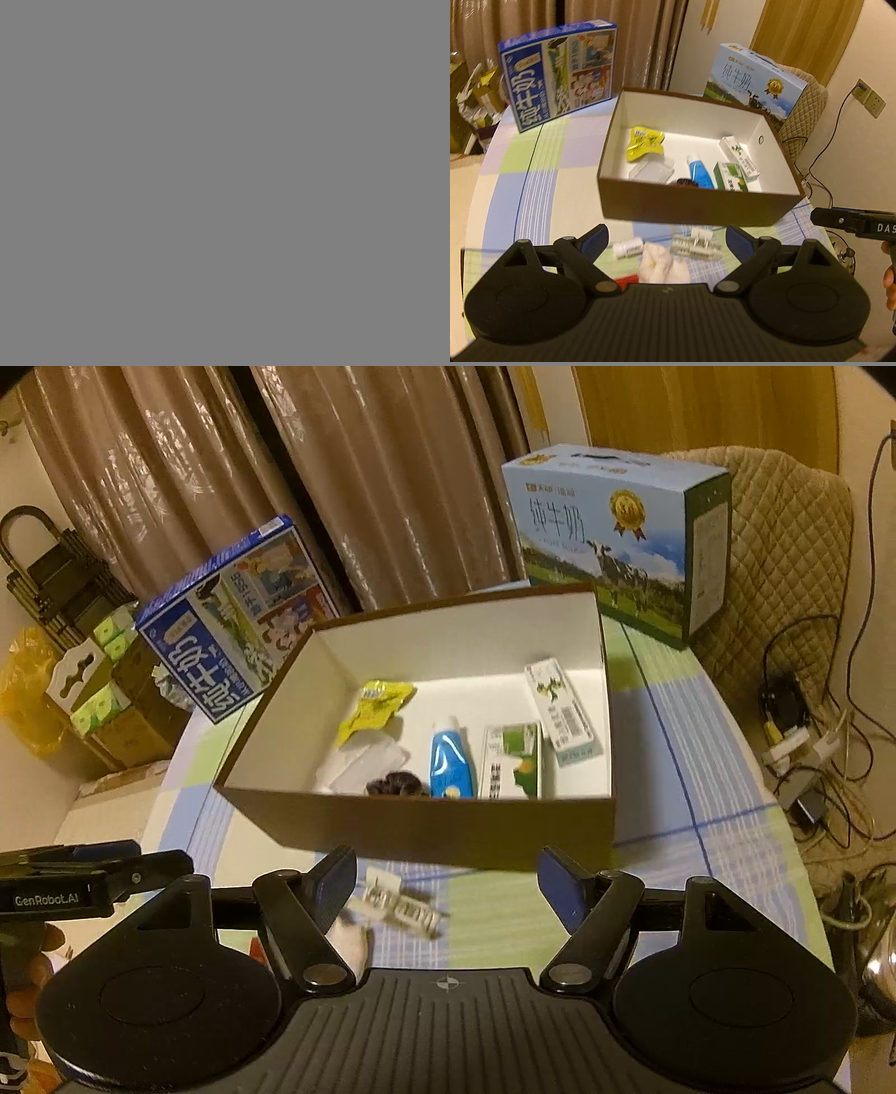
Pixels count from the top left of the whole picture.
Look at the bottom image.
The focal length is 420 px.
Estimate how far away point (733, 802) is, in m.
0.312
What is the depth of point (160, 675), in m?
1.048
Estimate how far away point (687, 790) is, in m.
0.337
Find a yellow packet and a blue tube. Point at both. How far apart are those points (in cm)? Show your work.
Yellow packet: pixel (375, 705), depth ≈ 50.4 cm
Blue tube: pixel (450, 761), depth ≈ 41.5 cm
Difference in the image plane ≈ 11.1 cm
Depth difference = 50.4 - 41.5 = 8.9 cm
Straight-line distance = √(difference in the image plane² + depth difference²) = √(11.1² + 8.9²) = 14.2 cm
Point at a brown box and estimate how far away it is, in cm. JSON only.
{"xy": [425, 831], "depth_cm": 30.8}
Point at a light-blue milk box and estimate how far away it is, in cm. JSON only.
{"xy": [611, 535], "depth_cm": 40.5}
